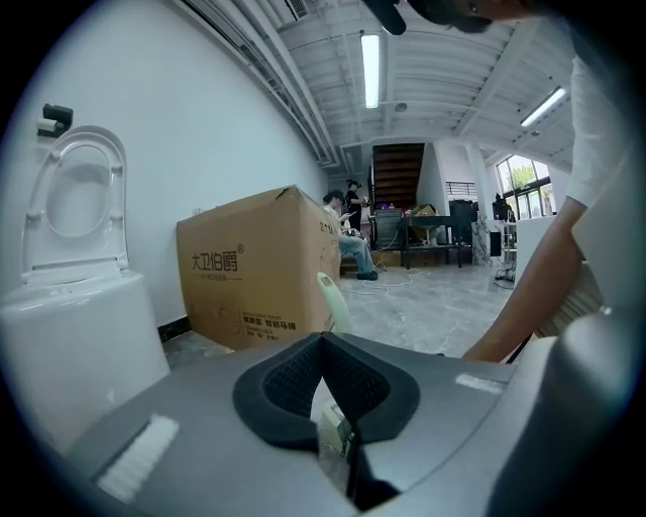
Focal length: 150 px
- From the camera, how far is the spot at column 390, row 206, in centimeters? Just the number.
= 298
- Checking: how far is the spot at column 329, row 247 from the spot at column 410, row 130, in centimeters? Just the number.
= 351
- How far apart are the spot at column 230, row 158 and the spot at column 386, row 131 in real space, point to point, in centimeters? Just the number.
= 296
- What's the depth of the spot at column 407, row 196 in this frame, in centimeters? Just the number.
= 407
- Which is the more faraway one, the spot at column 410, row 130 or the spot at column 329, row 247?
= spot at column 410, row 130
